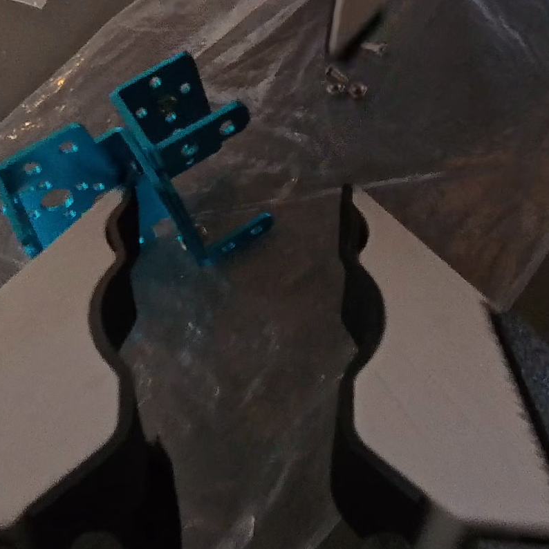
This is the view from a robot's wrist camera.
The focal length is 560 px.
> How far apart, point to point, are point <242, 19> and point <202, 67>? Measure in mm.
26 mm
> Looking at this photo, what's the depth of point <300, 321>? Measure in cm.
16.7 cm
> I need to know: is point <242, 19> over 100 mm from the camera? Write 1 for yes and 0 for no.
1
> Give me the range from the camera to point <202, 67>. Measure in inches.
7.8 in
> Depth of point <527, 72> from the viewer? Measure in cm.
18.7 cm
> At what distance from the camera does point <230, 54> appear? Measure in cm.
20.0 cm
